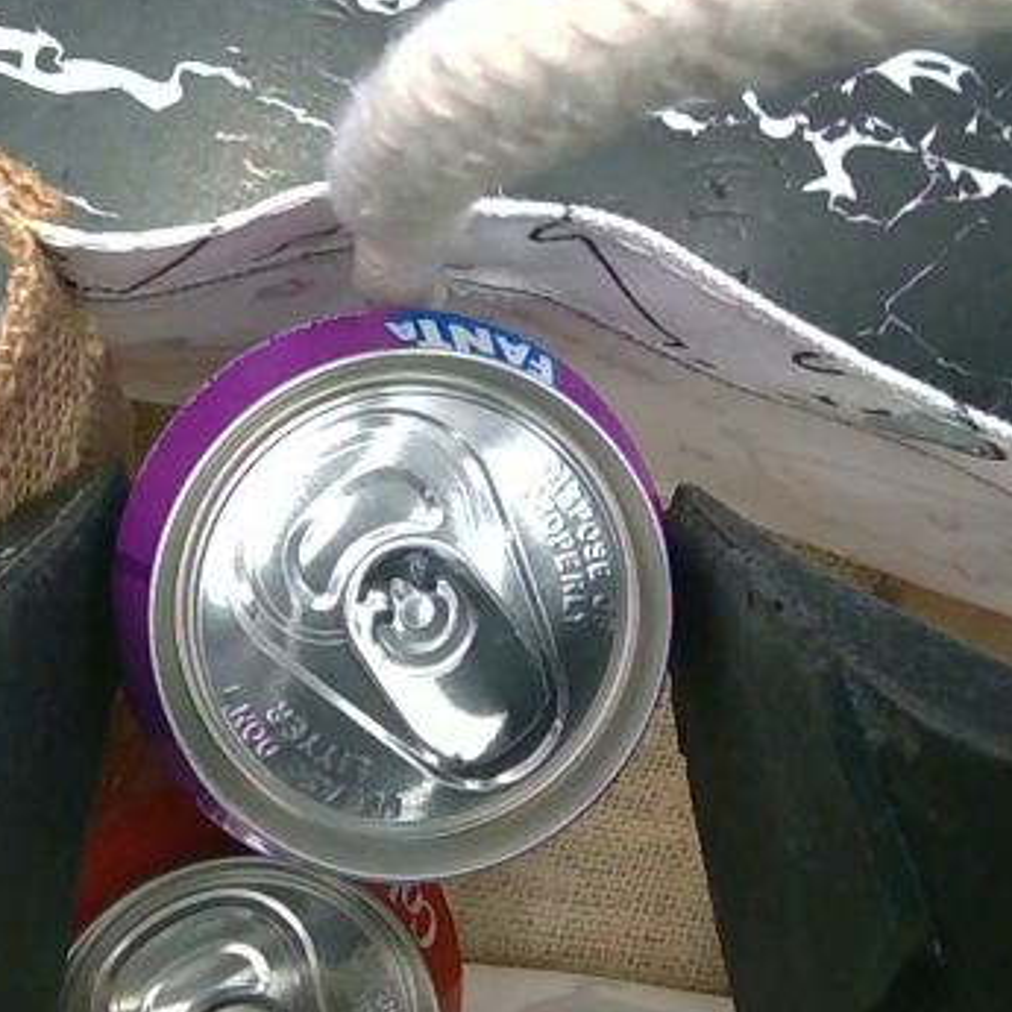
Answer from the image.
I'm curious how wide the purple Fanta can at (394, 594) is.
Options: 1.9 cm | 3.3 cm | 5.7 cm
5.7 cm
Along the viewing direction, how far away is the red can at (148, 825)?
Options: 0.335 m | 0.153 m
0.153 m
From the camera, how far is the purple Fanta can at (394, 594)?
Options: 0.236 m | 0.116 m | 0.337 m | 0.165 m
0.116 m
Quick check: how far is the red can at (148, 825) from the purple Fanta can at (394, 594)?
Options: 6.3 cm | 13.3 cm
6.3 cm
